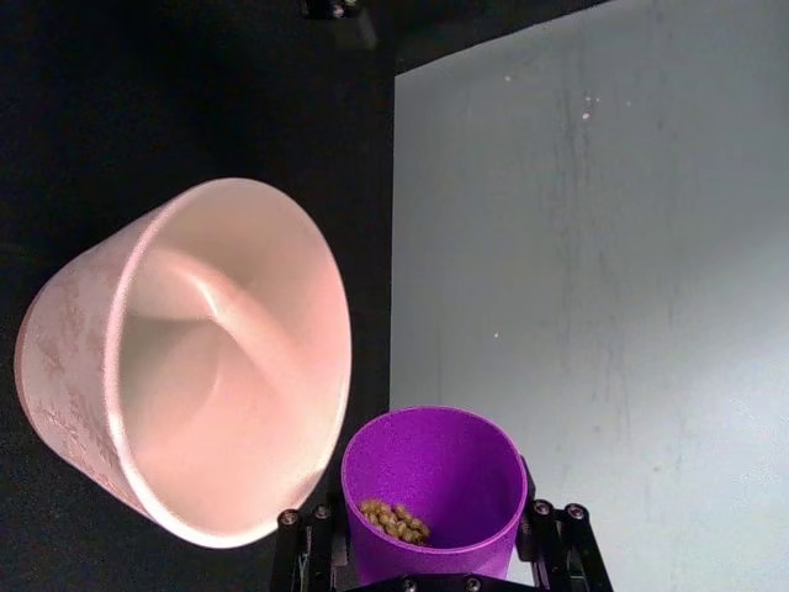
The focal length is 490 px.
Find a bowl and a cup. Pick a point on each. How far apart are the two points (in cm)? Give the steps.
Bowl: pixel (210, 358), depth ≈ 24.4 cm
Cup: pixel (433, 475), depth ≈ 16.6 cm
Offset in the image plane ≈ 11.0 cm
Depth offset = 24.4 - 16.6 = 7.8 cm
Straight-line distance = √(offset in the image plane² + depth offset²) = √(11.0² + 7.8²) = 13.5 cm
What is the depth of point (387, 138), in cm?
48.0
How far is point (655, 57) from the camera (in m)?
0.69
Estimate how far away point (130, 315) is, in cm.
20.0
